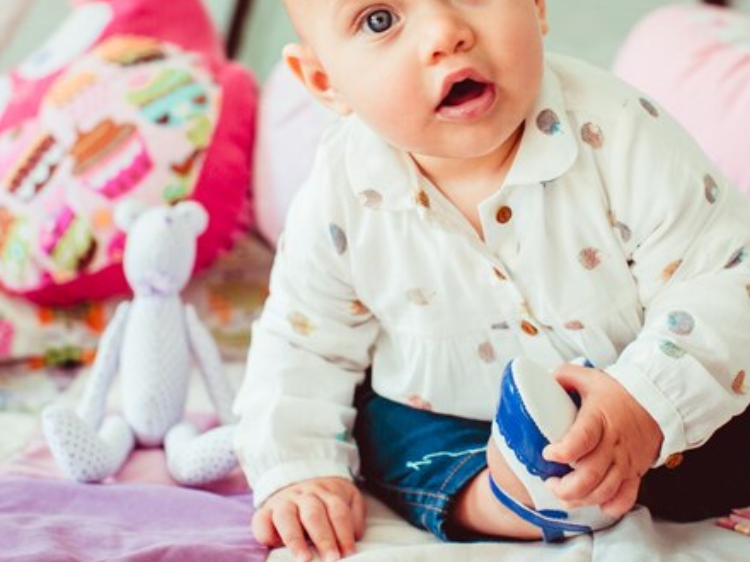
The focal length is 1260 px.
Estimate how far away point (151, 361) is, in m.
1.13
